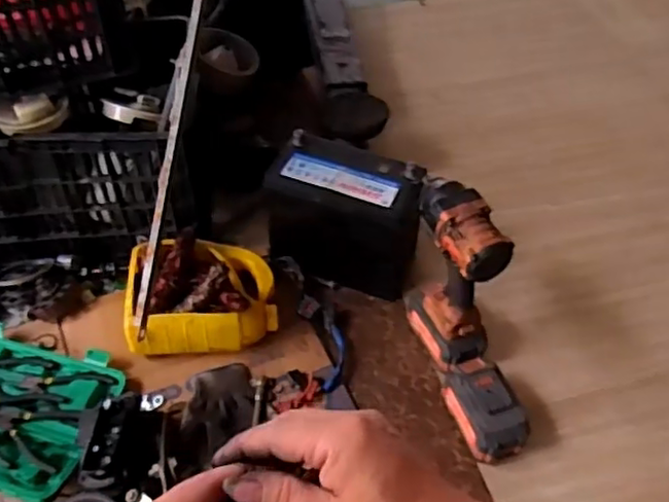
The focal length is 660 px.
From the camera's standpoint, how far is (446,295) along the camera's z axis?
3.218 ft

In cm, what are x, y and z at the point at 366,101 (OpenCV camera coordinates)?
(6.0, -27.7, 121.3)

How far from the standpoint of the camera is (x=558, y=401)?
3.208 ft

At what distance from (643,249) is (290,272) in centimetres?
64.5

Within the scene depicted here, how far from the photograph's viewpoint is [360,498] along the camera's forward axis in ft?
1.024

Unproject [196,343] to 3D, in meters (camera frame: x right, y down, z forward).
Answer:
(-0.206, 0.137, 0.978)

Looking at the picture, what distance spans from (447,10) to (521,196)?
22.81 inches

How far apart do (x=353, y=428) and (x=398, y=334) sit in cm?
74.3

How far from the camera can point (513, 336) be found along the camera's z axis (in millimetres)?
1054

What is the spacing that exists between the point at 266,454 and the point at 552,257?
0.987m

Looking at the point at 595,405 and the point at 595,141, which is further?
the point at 595,141

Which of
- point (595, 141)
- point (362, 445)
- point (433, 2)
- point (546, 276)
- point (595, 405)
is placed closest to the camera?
point (362, 445)

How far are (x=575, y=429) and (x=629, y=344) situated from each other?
188mm

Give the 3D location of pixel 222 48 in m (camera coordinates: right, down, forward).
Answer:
(-0.242, -0.438, 1.420)

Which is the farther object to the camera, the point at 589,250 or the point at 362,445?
the point at 589,250

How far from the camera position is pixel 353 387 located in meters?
1.040

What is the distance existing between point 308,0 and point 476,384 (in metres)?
1.034

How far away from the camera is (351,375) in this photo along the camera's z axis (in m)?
1.023

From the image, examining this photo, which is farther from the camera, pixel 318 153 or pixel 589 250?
pixel 589 250

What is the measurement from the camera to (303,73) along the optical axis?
1.524 meters

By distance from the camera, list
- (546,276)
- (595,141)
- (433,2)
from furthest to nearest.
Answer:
(433,2) → (595,141) → (546,276)

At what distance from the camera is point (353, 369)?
1035 millimetres

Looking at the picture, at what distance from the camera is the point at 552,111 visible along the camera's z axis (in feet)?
5.216
